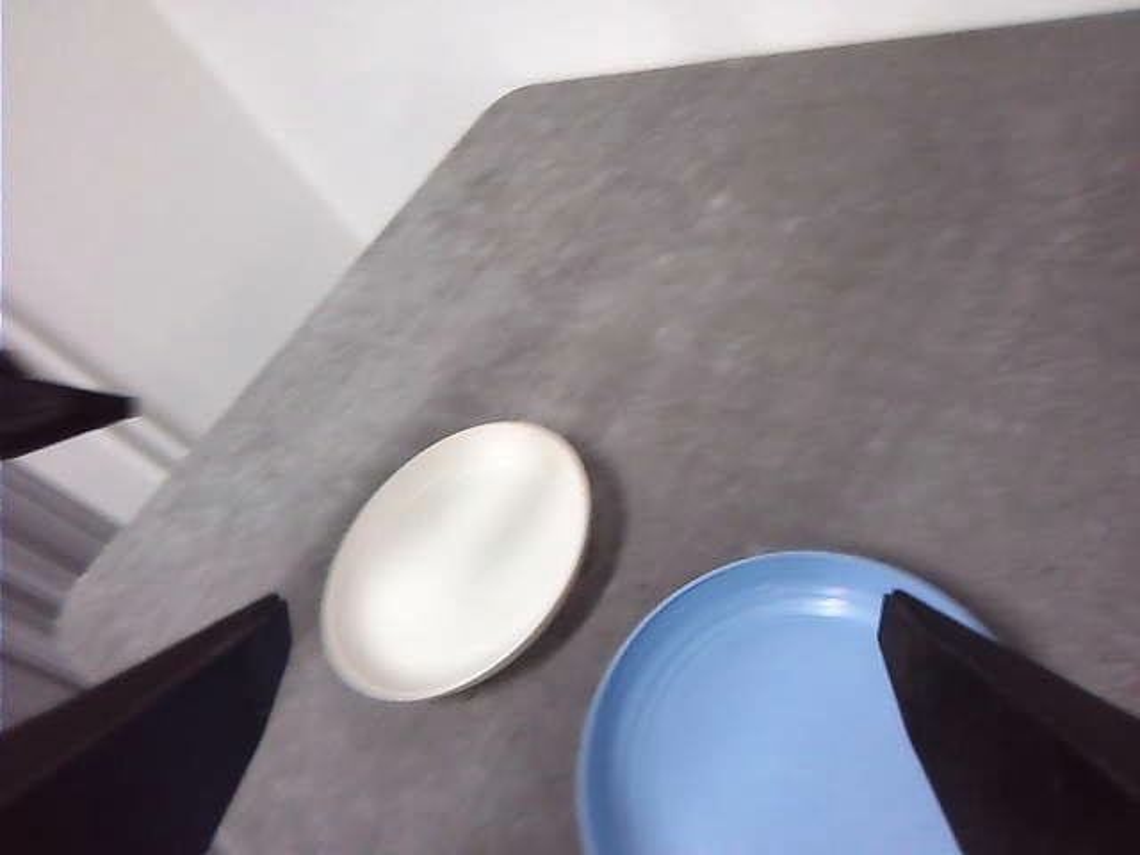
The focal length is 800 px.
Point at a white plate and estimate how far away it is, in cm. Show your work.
Position in the image: (460, 558)
Opposite edges: (342, 679), (573, 449)
Span in the image = √((573 - 342)² + (679 - 449)²) = 326 px
True span ≈ 20.0 cm
Distance from the camera = focal length × true span / span in the image = 800 × 20.0 / 326 = 49.1 cm
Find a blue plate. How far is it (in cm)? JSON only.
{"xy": [768, 711], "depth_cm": 37.8}
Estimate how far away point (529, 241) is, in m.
0.751
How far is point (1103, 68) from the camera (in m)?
0.542
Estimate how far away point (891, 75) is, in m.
0.648
